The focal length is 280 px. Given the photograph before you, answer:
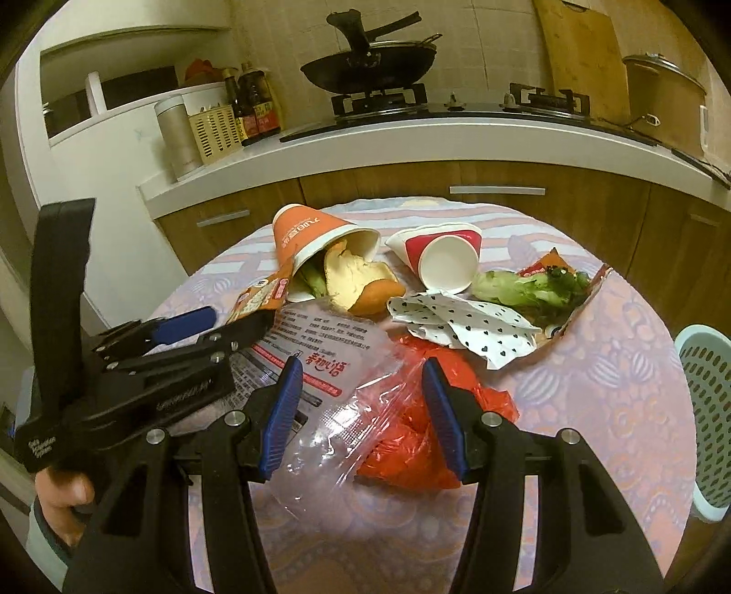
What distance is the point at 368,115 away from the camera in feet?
1.604

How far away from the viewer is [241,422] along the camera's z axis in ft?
0.240

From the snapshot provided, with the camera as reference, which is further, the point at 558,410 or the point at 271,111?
the point at 271,111

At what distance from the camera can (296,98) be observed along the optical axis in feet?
2.531

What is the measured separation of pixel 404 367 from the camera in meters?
0.126

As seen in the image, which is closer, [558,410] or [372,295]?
[558,410]

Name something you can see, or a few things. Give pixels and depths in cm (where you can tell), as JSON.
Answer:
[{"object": "white counter", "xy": [411, 146], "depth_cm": 32.6}, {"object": "red plastic bag", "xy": [411, 439], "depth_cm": 10.6}, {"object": "wok", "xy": [370, 60], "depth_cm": 37.8}, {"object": "clear printed plastic bag", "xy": [320, 361]}, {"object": "heart-print wrapper", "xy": [475, 329], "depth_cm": 14.1}, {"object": "pale green mesh bin", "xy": [706, 411]}]

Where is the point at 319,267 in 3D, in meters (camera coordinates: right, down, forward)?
(-0.040, -0.026, 0.247)

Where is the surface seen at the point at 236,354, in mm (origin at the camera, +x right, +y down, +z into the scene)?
(-83, 37, 168)

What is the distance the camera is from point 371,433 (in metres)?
0.104

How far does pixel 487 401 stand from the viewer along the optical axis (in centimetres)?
12.3

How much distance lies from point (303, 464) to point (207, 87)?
928 mm

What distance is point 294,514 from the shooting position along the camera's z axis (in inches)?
4.78

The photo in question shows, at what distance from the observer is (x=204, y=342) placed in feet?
0.407

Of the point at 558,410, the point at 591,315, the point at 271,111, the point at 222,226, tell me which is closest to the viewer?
the point at 558,410

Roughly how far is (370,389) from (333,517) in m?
0.084

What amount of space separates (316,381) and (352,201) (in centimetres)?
34.3

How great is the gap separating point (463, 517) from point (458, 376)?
0.260ft
